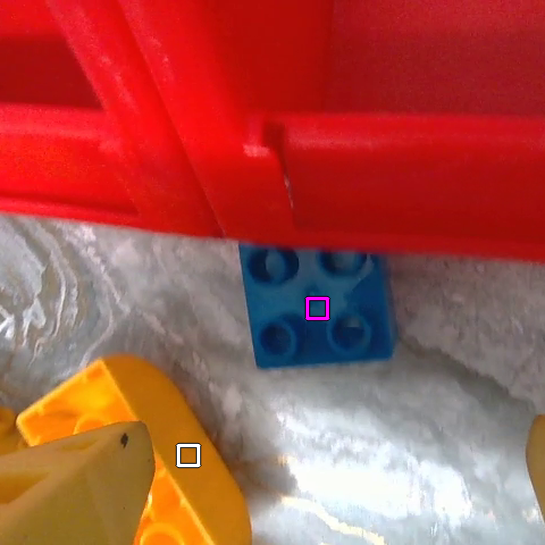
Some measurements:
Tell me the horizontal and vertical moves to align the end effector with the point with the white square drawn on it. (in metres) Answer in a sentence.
The move is 0.038 meters to the left and 0.017 meters down.
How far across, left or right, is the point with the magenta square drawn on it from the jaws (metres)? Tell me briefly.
Maybe 0.005 meters to the left.
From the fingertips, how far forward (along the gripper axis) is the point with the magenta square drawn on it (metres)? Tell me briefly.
0.017 meters ahead.
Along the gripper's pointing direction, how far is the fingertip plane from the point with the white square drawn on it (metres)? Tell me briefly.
0.011 meters or so.
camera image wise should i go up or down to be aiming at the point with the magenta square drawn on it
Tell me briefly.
Should be up.
